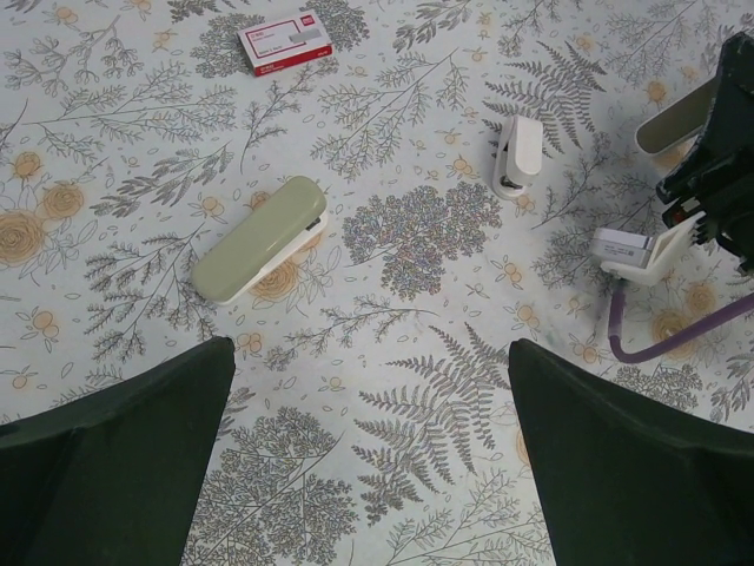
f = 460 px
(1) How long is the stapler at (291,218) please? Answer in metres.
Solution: 0.103
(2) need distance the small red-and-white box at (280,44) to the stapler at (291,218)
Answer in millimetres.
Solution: 170
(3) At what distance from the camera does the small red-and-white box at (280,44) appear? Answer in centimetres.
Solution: 37.0
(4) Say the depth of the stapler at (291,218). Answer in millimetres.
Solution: 301
